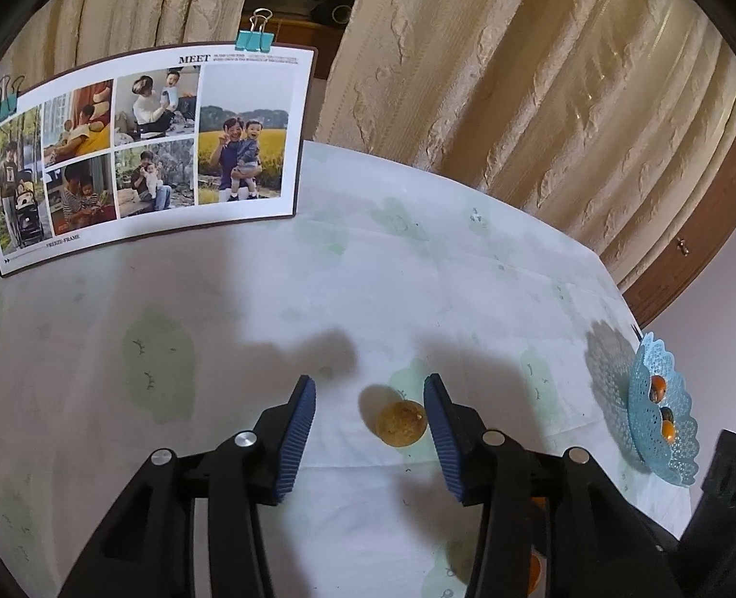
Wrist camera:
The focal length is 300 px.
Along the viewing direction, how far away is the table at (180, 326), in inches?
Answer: 5.9in.
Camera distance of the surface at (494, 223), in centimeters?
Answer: 35.1cm.
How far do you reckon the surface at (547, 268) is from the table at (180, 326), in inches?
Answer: 15.7in.
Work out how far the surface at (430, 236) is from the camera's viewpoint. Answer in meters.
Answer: 0.283m.
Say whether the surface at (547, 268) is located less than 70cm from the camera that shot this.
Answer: Yes.
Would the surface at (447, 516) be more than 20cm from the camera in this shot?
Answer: No.
